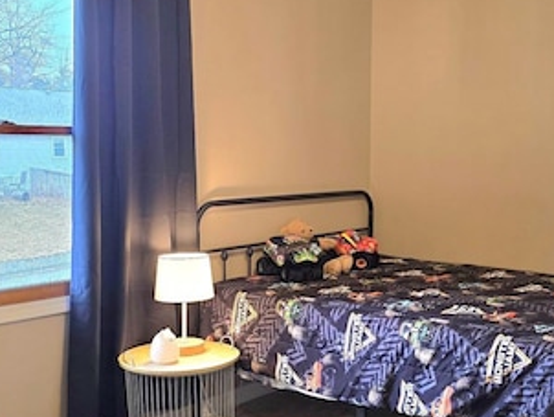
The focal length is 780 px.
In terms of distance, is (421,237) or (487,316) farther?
(421,237)

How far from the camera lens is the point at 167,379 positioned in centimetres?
346

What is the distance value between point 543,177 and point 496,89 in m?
0.58

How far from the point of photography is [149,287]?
11.7 feet

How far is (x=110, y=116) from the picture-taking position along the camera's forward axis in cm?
341

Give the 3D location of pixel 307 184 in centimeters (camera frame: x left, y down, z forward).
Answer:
(-18, -14, 454)

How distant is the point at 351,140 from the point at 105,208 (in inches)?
75.0

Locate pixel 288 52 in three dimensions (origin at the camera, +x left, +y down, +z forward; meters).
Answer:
(-0.07, -0.86, 4.36)

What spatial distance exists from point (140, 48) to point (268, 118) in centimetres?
98

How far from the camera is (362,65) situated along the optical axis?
4876 millimetres

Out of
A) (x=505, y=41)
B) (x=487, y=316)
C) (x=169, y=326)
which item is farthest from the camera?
(x=505, y=41)

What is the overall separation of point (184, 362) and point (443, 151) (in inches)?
85.4

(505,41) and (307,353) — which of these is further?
(505,41)

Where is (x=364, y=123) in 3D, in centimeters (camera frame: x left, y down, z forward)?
(-55, -53, 492)

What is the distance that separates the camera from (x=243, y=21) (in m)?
4.10

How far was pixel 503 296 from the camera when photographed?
3.53 meters

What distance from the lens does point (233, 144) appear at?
4.09 meters

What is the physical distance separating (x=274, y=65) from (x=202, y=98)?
1.83 ft

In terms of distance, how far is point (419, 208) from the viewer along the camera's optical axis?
15.6ft

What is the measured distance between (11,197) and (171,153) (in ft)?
2.39

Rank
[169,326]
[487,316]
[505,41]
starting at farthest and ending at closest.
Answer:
[505,41] → [169,326] → [487,316]

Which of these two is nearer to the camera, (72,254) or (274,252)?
(72,254)

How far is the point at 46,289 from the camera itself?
3.35 metres
